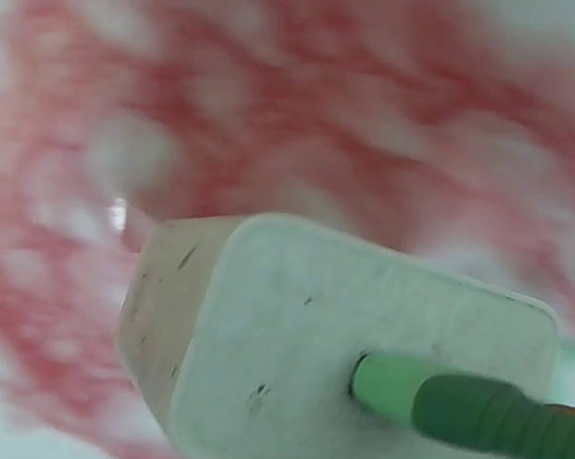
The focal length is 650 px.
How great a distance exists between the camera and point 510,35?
118 mm

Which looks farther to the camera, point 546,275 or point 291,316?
point 546,275

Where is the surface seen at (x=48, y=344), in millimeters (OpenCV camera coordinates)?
(-60, 31, 155)

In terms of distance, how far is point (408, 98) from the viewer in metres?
0.12

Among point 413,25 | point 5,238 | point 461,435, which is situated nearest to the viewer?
point 461,435

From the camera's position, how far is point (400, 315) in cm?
7.9

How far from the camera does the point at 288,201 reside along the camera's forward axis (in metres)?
0.14

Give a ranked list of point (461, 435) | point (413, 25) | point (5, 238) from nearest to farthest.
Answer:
point (461, 435), point (413, 25), point (5, 238)

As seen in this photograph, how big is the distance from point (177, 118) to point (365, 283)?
0.226 ft

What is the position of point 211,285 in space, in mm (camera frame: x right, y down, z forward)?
(-8, 6, 71)

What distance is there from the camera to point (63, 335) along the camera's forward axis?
0.15 meters

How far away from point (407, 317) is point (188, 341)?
1.05 inches

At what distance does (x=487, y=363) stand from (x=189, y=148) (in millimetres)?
76

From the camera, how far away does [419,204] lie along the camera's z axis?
0.13 meters

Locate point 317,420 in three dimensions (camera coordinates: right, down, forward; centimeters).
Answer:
(0.4, 2.3, 7.7)

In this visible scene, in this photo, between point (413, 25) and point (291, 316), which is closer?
point (291, 316)

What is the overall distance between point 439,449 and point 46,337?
0.11 m

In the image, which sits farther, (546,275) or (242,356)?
(546,275)

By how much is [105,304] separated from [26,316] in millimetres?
23

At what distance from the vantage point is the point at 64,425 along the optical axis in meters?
0.17

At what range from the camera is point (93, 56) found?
0.417 feet

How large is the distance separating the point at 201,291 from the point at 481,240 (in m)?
0.08

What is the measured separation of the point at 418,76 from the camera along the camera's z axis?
0.12 meters
